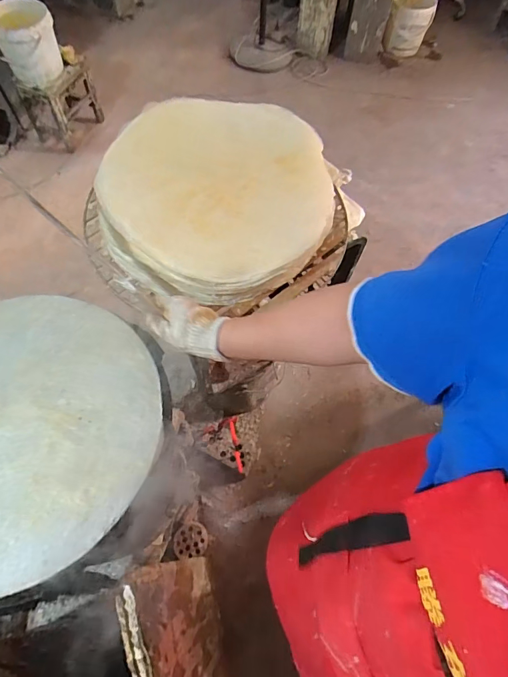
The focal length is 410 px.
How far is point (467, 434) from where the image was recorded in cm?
28.0

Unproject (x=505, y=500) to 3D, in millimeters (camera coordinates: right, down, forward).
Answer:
(140, 90, 228)

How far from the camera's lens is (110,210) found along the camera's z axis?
610 millimetres

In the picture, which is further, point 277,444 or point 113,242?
point 277,444

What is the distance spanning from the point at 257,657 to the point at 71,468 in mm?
983

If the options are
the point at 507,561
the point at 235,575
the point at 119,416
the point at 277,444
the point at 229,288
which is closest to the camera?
the point at 507,561

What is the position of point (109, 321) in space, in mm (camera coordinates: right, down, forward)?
(-212, -25, 599)

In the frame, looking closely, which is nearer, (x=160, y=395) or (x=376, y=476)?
(x=376, y=476)

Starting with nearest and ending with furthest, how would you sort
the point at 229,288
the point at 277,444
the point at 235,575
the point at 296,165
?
the point at 229,288
the point at 296,165
the point at 235,575
the point at 277,444

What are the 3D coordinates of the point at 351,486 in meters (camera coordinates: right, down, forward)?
(0.126, 0.193, 0.533)

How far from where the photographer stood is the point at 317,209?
692mm

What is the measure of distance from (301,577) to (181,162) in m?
0.691

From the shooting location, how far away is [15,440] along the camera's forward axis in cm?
51.1

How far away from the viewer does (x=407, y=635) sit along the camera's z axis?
351 millimetres

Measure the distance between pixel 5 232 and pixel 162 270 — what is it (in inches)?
68.06

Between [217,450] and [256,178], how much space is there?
0.877m

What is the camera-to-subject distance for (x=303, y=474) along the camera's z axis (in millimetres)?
1368

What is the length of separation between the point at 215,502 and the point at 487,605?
1.154 metres

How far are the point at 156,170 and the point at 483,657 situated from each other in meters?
0.690

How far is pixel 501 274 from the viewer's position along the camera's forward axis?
0.232 meters

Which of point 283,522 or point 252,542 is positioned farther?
point 252,542

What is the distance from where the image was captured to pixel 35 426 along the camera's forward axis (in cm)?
51.8

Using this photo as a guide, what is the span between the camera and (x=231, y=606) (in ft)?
3.842
